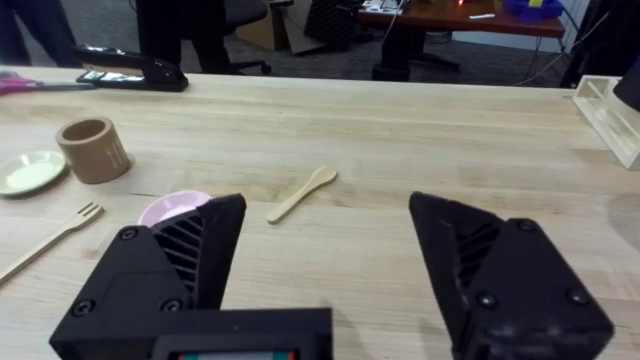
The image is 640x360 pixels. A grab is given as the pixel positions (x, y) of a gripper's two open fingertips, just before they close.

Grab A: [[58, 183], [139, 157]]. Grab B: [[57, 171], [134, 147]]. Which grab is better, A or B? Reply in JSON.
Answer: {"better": "B", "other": "slips"}

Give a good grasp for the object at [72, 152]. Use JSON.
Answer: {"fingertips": [[57, 163], [129, 139]]}

